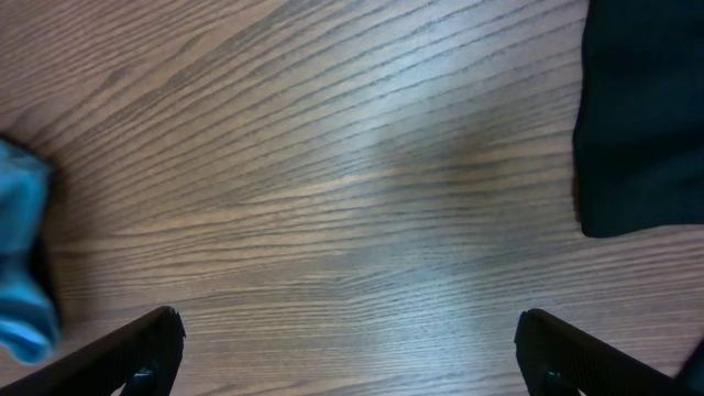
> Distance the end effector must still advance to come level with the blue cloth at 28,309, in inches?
Still 7.1 in.
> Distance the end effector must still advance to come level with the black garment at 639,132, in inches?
Still 4.7 in.
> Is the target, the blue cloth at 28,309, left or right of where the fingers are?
From what I can see, left.
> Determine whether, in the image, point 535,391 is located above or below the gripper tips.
Point 535,391 appears below the gripper tips in the image.
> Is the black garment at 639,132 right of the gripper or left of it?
My answer: right.
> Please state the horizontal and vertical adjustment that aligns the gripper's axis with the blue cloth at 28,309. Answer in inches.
Go 11.7 in to the left and 6.3 in down.
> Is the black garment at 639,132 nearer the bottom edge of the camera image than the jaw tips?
No.
